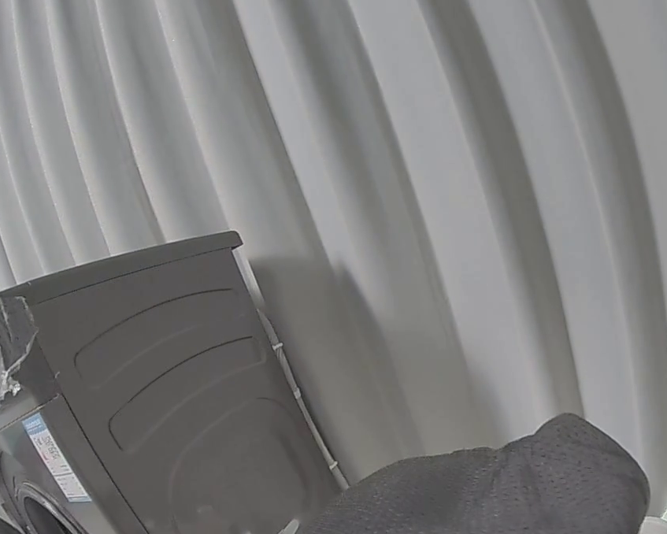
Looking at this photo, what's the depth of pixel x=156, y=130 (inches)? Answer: I'd say 36.9in.
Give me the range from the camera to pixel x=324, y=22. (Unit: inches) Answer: The camera is 29.9in from pixel x=324, y=22.
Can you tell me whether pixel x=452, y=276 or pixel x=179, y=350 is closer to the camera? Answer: The nearer one is pixel x=179, y=350.
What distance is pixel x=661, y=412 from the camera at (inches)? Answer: About 22.0in from the camera.
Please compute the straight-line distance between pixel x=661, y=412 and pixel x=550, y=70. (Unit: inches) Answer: That's roughly 24.7in.
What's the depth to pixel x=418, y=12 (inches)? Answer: 25.2in from the camera.
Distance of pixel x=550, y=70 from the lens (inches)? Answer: I'd estimate 22.7in.
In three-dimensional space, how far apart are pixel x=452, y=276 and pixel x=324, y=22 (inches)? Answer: Around 21.2in.
